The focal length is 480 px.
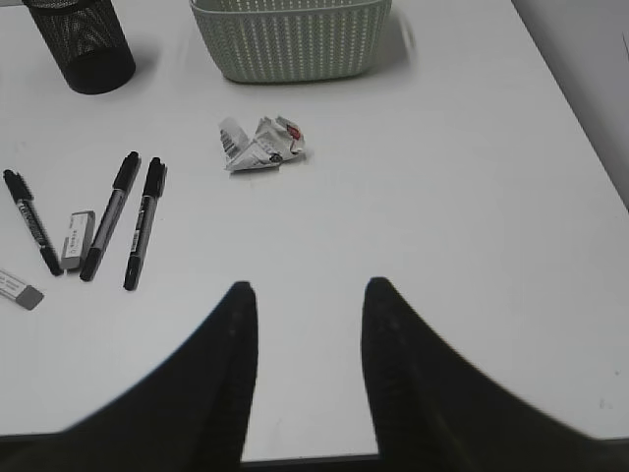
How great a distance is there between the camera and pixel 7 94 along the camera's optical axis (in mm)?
526

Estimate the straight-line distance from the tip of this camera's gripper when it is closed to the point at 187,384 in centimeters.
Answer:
5.0

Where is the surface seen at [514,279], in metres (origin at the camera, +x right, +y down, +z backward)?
(0.148, 0.046, -0.364)

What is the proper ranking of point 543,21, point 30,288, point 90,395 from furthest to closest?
1. point 543,21
2. point 30,288
3. point 90,395

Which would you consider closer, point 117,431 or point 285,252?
point 117,431

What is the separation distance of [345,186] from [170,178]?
0.16m

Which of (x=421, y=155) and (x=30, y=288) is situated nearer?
(x=30, y=288)

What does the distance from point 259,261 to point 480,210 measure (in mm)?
187

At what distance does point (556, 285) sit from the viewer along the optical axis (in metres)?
0.36

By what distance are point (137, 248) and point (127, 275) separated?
1.00 inches

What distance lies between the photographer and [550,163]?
0.43 meters

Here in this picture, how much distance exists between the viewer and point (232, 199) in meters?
0.42

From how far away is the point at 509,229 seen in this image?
39.1cm

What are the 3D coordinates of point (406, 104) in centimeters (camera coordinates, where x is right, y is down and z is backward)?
(9.1, -11.5, -48.9)

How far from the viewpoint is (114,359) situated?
34.1 cm

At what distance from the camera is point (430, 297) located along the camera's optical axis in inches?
14.09

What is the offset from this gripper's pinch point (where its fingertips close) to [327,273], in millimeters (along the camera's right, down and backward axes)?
(10, 18, -253)

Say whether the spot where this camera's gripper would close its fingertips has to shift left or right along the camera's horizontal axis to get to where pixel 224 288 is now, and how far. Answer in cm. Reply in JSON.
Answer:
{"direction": "left", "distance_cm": 7.0}

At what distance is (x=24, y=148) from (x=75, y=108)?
2.60 inches

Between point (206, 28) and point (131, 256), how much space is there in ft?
0.77

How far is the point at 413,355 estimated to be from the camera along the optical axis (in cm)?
8.4

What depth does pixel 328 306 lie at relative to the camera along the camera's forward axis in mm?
357

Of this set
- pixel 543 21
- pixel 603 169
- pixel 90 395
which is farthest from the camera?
pixel 543 21

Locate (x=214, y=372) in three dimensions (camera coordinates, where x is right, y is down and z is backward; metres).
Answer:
(-0.017, 0.025, -0.079)

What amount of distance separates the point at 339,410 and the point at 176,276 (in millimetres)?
161

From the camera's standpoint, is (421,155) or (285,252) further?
(421,155)

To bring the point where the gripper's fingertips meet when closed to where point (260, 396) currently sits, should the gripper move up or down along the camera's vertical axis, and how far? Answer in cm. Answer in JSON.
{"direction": "down", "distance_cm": 9.3}
